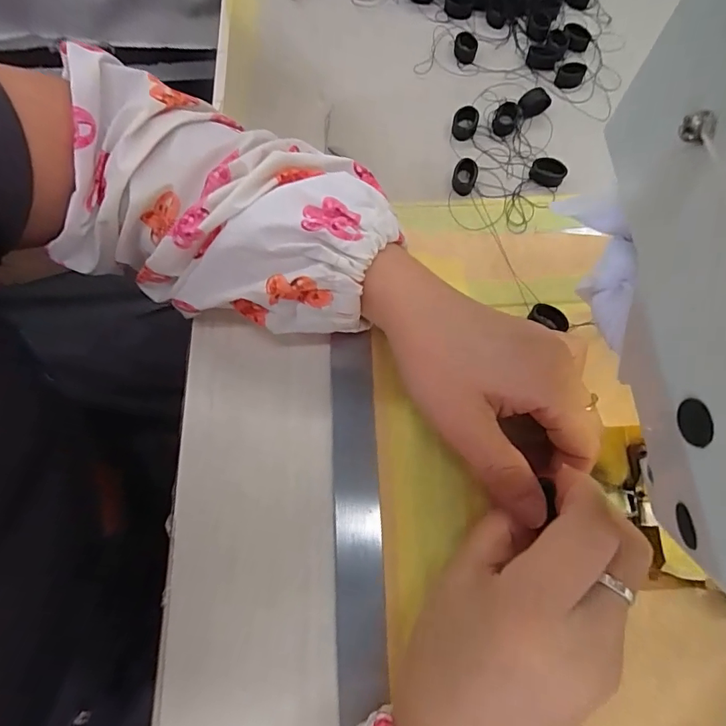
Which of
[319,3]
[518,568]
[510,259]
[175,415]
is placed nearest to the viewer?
[518,568]

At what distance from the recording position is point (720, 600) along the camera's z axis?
8.50 inches

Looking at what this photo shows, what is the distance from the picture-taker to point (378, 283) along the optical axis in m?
0.206

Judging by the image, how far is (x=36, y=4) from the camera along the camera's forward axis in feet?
1.828

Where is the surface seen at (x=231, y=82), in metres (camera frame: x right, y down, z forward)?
(-0.090, -0.193, 0.313)

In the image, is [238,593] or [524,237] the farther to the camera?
[524,237]

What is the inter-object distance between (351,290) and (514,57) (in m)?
0.243

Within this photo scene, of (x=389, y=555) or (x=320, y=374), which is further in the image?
(x=320, y=374)

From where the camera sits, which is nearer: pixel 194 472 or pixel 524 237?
pixel 194 472

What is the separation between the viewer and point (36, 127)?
21.5cm

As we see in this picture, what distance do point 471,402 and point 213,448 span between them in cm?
13.6

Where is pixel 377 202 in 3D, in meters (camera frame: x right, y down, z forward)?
(0.007, -0.074, 0.211)

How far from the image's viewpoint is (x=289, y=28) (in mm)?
324

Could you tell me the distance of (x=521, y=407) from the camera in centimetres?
19.5

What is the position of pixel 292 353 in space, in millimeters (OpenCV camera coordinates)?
(-39, -6, 261)

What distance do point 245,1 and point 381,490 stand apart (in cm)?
35.1

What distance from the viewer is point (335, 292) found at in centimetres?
21.0

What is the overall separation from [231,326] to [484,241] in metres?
0.153

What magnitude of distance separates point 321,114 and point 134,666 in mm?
391

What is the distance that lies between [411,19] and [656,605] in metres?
0.393

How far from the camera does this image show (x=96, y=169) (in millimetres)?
229

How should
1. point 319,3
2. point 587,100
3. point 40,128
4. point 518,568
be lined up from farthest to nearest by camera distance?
1. point 319,3
2. point 587,100
3. point 40,128
4. point 518,568

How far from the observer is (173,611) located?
22.4 cm
